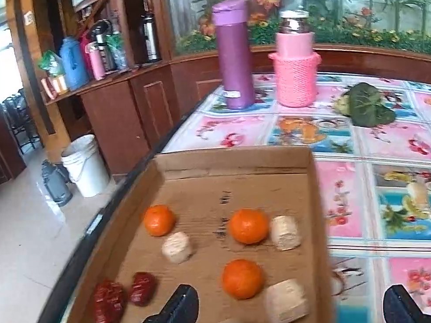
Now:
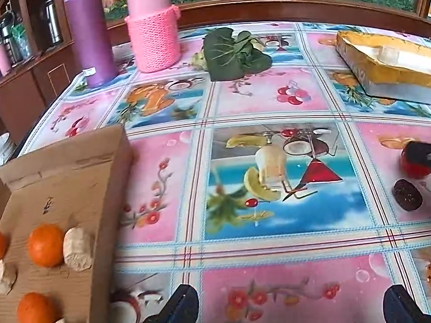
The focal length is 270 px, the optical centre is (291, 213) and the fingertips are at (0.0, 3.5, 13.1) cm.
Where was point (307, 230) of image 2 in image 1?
out of view
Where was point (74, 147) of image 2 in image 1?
[255, 155]
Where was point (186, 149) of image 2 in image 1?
[355, 176]
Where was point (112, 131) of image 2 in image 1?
[298, 150]
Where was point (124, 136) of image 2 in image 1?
[310, 156]
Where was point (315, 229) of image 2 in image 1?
out of view
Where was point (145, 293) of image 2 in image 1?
[347, 270]
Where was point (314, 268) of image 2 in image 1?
out of view
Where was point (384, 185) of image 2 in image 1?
out of view
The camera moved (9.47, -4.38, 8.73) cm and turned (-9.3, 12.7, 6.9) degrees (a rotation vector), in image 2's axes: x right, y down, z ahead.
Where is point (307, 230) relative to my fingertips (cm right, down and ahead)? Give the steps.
Match in image 1: out of view, so can't triangulate
Depth by eye ~ 18.9 cm
Right of the camera = (x - centre x) * depth / focal length = (307 - 291) * 18.9 / 270 = 1.1 cm
Down from the camera = (y - centre y) * depth / focal length = (230 - 213) * 18.9 / 270 = 1.2 cm
From the fingertips = (right, down, depth) - fingertips = (1.1, 1.2, 18.9) - (0.0, 3.5, 13.1) = (1.1, -2.3, 5.8) cm
Would the fingertips close on that exact spot? no
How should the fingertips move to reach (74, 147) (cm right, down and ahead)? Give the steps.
Match in image 1: (255, 155)
Lens distortion: too large to triangulate
Depth by eye ~ 19.3 cm
Right of the camera ~ -21.0 cm
Down from the camera ~ -6.5 cm
From the fingertips = (right, down, depth) - fingertips = (-21.0, -6.5, 19.3) - (0.0, 3.5, 13.1) = (-21.0, -10.0, 6.2) cm
Would the fingertips close on that exact spot? no
